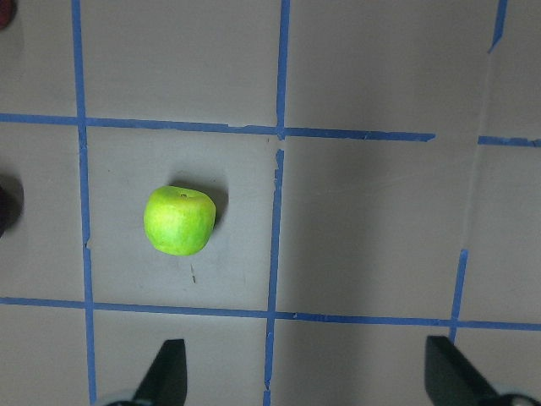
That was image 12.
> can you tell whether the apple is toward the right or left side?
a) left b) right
a
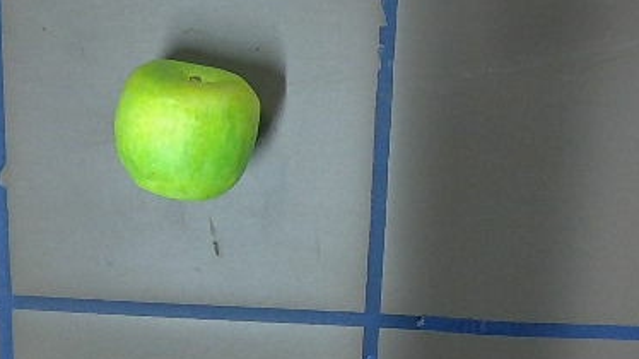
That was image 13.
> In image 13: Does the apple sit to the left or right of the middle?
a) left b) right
a
